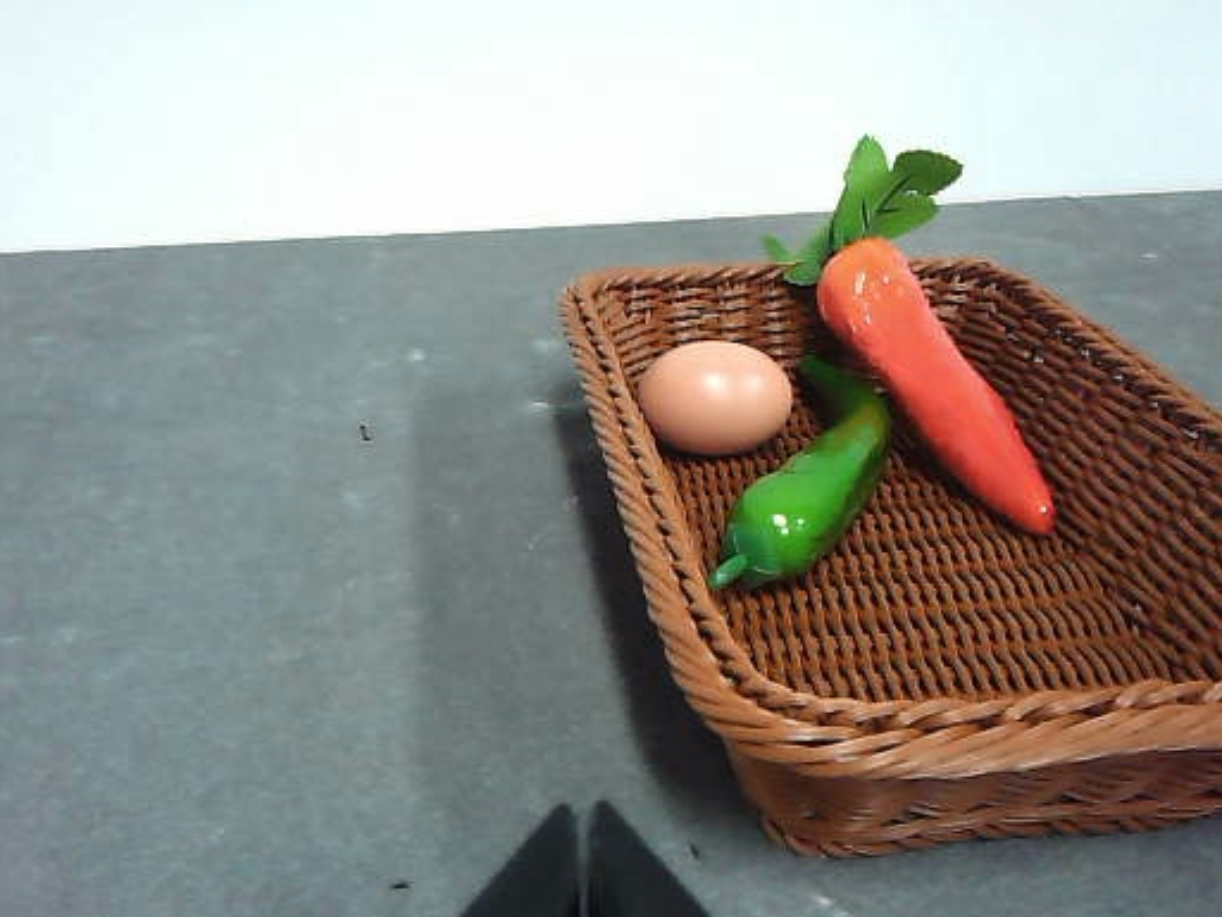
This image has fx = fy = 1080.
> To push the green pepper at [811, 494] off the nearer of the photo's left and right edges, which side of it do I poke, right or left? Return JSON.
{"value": "left"}
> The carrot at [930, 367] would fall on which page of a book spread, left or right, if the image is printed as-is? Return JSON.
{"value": "right"}
